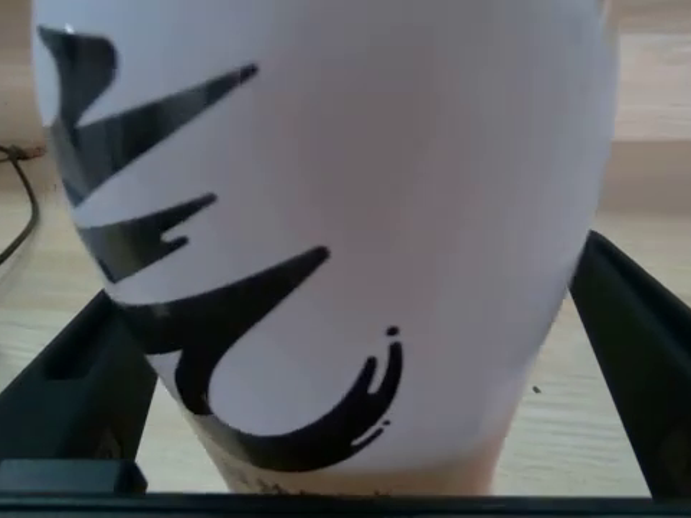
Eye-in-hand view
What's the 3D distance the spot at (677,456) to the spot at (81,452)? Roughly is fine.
About 4 inches apart.
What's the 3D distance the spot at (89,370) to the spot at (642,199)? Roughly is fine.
About 13 inches apart.
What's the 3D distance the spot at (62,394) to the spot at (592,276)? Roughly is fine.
About 4 inches apart.
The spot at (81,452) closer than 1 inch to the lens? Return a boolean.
false
